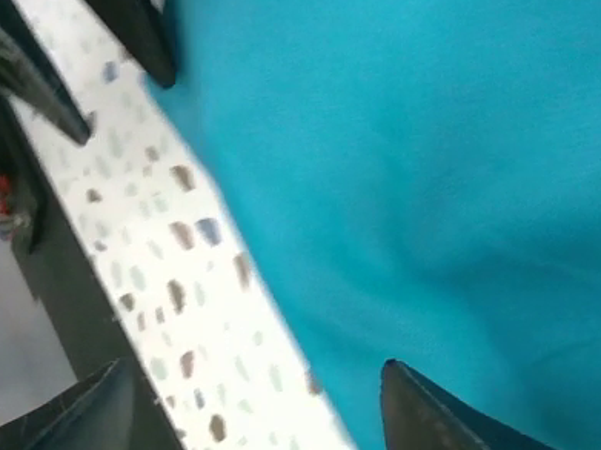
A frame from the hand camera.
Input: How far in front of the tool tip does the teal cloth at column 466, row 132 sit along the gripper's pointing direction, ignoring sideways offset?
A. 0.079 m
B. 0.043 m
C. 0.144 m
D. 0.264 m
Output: B
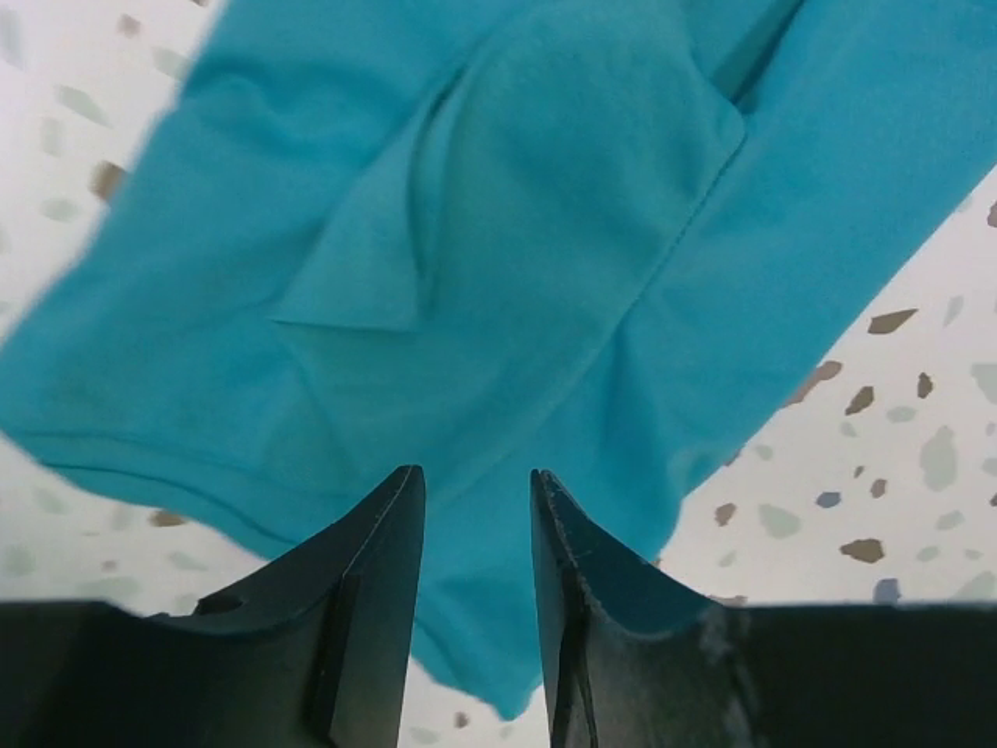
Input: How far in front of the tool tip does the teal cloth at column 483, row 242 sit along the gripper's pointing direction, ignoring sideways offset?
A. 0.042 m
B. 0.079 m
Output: B
